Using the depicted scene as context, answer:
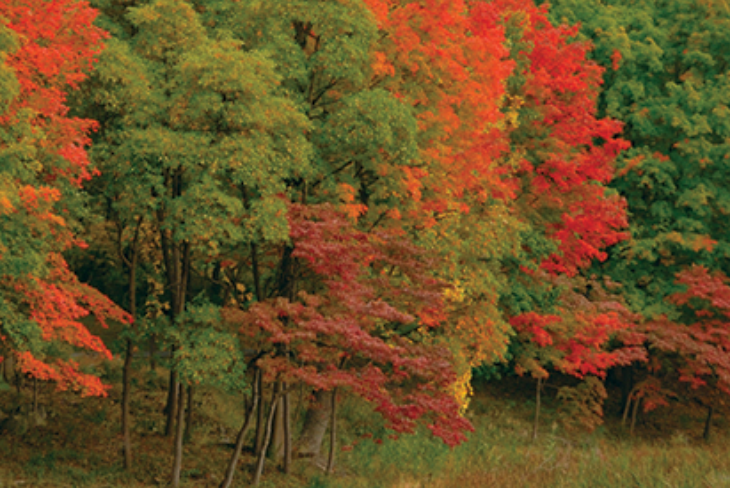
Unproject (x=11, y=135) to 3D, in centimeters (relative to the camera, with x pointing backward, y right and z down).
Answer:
(-2257, -577, -177)

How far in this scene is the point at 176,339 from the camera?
81.5ft

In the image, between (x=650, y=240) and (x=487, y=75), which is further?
(x=650, y=240)

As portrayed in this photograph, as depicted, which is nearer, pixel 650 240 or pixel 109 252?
pixel 109 252

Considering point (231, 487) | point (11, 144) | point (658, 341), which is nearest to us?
point (11, 144)

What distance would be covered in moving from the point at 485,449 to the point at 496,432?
19.1ft

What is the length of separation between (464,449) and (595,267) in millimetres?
10825

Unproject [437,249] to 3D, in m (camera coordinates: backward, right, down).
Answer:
(-29.14, 1.53, 0.11)

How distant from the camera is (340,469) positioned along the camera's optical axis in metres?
30.2

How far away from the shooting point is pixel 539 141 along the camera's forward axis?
3574 centimetres

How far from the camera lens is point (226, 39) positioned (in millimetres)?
24310

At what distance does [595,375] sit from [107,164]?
20114 millimetres

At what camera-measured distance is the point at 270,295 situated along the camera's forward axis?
2787cm

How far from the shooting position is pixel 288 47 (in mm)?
25611

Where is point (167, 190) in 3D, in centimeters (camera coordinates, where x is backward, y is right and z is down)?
(-2505, -357, -97)

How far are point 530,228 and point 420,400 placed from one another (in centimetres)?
952

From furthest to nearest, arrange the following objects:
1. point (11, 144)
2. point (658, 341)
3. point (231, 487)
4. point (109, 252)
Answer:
1. point (658, 341)
2. point (109, 252)
3. point (231, 487)
4. point (11, 144)

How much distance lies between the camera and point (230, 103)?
24273mm

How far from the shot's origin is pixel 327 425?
32517mm

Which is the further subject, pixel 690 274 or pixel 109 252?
pixel 690 274

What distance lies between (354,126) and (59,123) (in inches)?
224

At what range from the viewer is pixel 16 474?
26730mm

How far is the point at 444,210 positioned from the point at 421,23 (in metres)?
4.30
